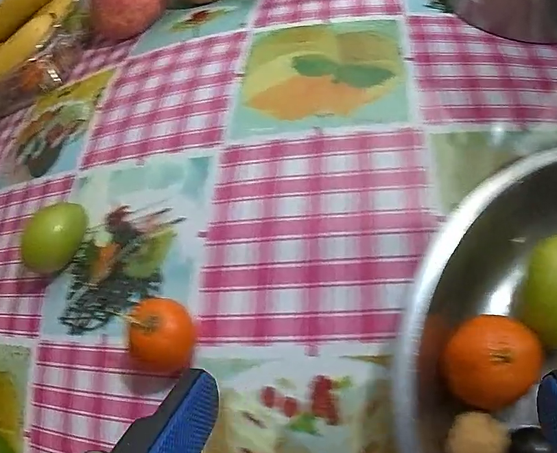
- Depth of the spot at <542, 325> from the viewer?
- around 14.0cm
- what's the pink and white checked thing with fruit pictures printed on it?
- It's a tablecloth covering the table.
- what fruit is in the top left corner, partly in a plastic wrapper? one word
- Bananas
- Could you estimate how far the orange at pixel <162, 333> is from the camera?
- around 18.4cm
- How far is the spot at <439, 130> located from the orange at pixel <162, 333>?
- around 18.4cm
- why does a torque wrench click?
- It clicks to tell you the fastener has reached the set torque.
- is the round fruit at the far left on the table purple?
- No, the round fruit at the far left is green.
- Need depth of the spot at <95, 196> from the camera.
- around 27.9cm
